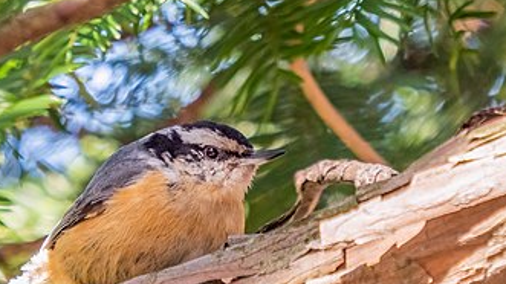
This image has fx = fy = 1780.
Of the small branch seen at (327, 177) and the tree branch seen at (334, 115), the one sitting further away is the tree branch.
The true width of the small branch seen at (327, 177) is seven millimetres.
By my estimate, the red-breasted nuthatch is six hundred twenty-three millimetres from the camera.
